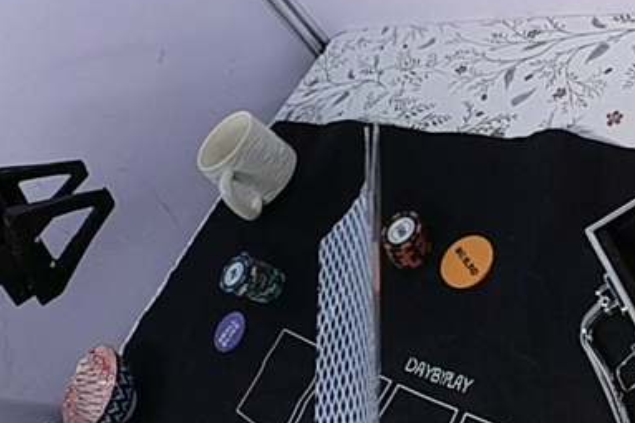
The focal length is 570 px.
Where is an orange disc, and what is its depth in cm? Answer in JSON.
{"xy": [470, 259], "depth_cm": 46.1}
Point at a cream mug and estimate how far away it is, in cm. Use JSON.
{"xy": [244, 156], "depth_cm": 64.1}
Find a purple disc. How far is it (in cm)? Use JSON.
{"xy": [229, 330], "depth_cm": 58.0}
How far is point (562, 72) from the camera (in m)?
0.53
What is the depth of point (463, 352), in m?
0.41
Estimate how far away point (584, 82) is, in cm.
50.7
